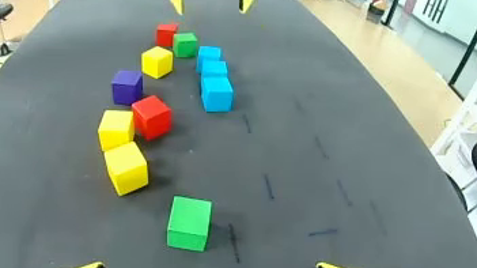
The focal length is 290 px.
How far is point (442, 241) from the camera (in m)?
0.258
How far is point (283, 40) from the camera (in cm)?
51.8
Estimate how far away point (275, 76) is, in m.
0.414
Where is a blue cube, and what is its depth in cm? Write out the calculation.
Position in the image: (216, 87)
Edge pixels: (217, 76), (217, 112)
Size in pixels = 112 − 76 = 36 px
Actual size ≈ 4.3 cm
Depth = focal length × actual size ÷ size in pixels = 290 × 4.3 ÷ 36 = 34.6 cm
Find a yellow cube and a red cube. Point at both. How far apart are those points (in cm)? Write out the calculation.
Yellow cube: at (125, 162), depth ≈ 23.4 cm
Red cube: at (152, 116), depth ≈ 27.7 cm
Gap across the image ≈ 4.8 cm
Depth gap = 27.7 − 23.4 = 4.3 cm
Straight-line distance = √(gap across the image² + depth gap²) = √(4.8² + 4.3²) = 6.4 cm
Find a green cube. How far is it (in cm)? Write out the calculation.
Position in the image: (189, 214)
Edge pixels: (185, 248), (193, 198)
Size in pixels = √((193 − 185)² + (248 − 198)²) = 51 px
Actual size ≈ 4.0 cm
Depth = focal length × actual size ÷ size in pixels = 290 × 4.0 ÷ 51 = 22.7 cm
